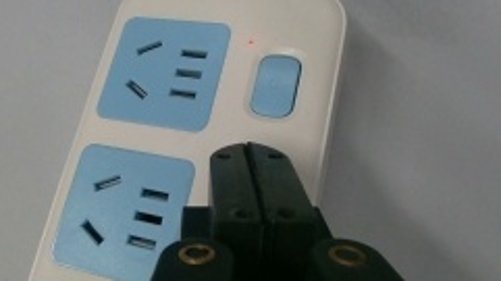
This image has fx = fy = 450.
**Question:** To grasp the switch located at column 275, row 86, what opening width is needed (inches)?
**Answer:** 0.4

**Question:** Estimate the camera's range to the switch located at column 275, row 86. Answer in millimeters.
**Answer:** 120

